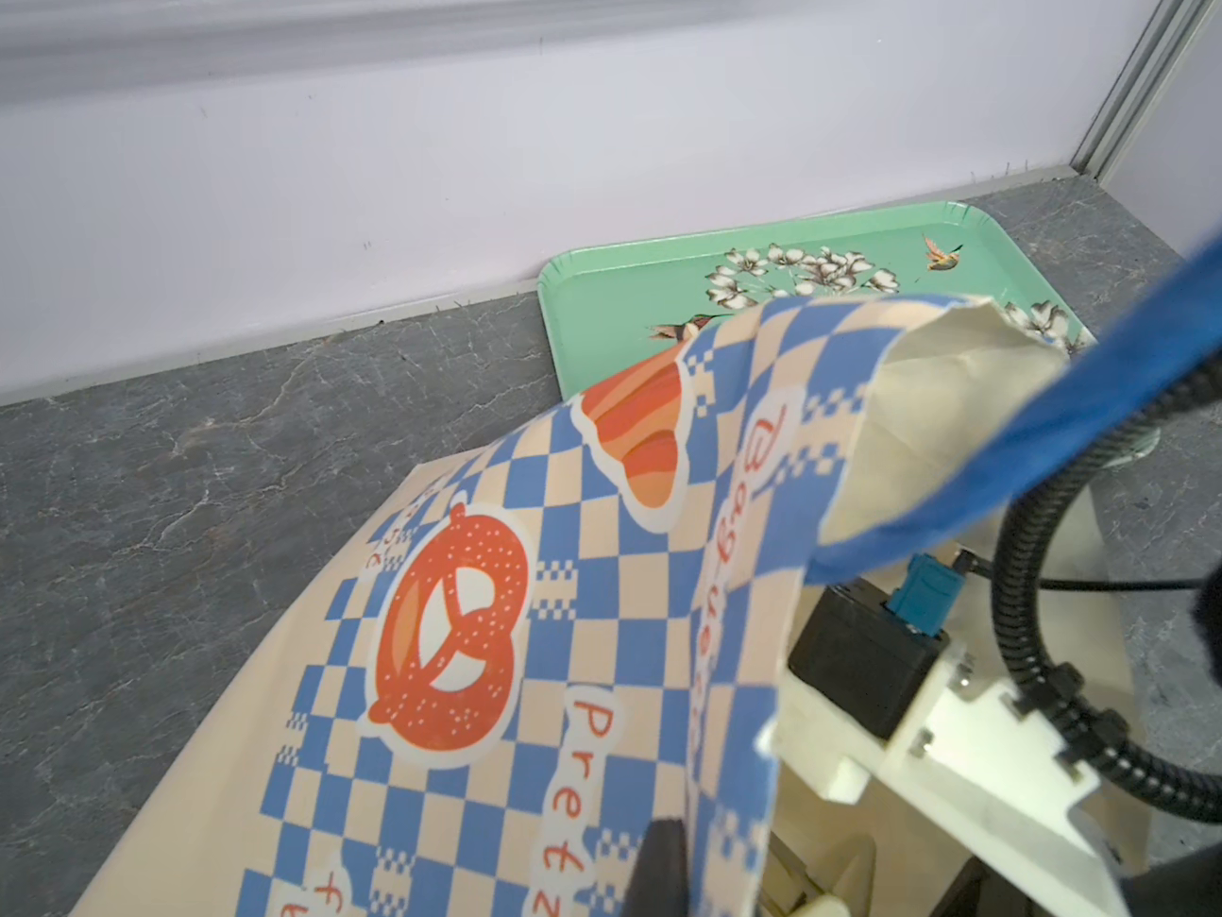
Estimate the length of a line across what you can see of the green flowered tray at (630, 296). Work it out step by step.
Physical size ≈ 45.2 cm
Edges: (543, 318), (1040, 274)
Apparent size = √((1040 - 543)² + (318 - 274)²) = 499 px
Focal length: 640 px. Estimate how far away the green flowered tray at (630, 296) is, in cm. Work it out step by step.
Distance = focal length × physical size / apparent size = 640 × 45.2 / 499 = 58.0 cm
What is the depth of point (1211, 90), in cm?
63.6
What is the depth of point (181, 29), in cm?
37.5
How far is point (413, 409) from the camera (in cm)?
47.8
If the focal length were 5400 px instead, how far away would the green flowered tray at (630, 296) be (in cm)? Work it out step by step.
Distance = focal length × physical size / apparent size = 5400 × 45.2 / 499 = 489.1 cm
